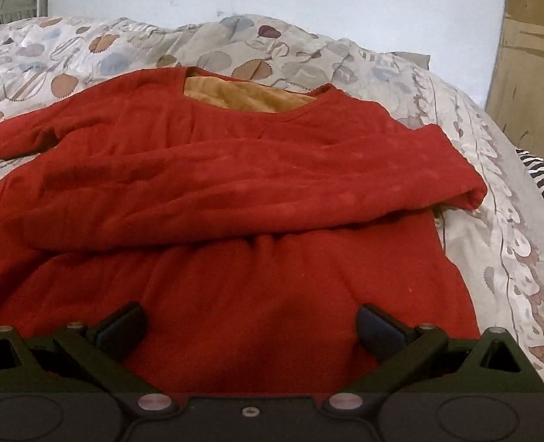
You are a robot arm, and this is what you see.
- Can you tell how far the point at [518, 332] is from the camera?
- 14.5 centimetres
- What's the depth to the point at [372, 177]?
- 22.9 centimetres
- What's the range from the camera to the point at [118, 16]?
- 125.4 centimetres
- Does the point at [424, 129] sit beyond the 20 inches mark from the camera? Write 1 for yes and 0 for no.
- 0
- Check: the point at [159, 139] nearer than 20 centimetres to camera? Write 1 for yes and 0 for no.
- 0
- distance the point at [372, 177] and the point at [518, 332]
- 14.9 centimetres
